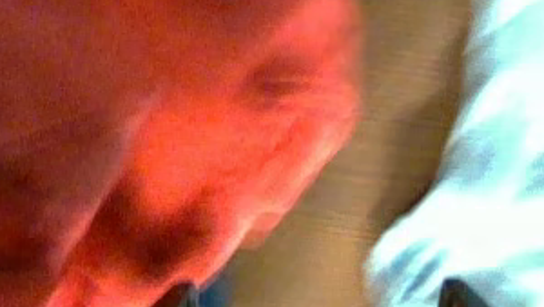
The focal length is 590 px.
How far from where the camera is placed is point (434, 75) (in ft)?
0.57

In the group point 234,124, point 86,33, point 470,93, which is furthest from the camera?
point 470,93

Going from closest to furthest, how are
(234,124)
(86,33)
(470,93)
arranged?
(86,33)
(234,124)
(470,93)

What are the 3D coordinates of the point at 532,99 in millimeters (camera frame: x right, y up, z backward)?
(78, 16, -170)

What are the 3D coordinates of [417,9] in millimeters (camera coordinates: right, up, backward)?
(42, 41, -165)

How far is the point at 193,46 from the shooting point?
10.9 cm

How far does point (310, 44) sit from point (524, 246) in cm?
11.8

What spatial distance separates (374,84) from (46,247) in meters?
0.11

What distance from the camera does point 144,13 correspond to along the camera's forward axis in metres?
0.10

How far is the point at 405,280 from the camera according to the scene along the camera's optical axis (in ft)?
0.68

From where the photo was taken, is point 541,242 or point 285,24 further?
point 541,242

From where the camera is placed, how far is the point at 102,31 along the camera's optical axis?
99mm

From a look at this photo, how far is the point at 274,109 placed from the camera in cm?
12.1

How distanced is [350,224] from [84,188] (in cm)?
11.7

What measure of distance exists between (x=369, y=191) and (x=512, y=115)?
5.2cm

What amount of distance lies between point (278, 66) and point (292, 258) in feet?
0.35

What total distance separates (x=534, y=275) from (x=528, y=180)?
38 millimetres

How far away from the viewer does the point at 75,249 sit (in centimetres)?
11.4

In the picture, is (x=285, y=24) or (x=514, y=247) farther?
(x=514, y=247)

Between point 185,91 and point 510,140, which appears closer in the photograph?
point 185,91

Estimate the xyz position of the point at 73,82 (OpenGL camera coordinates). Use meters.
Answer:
(-0.031, 0.011, -0.096)

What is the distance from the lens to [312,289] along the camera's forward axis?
21.6 cm

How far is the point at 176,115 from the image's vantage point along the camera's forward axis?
111 mm
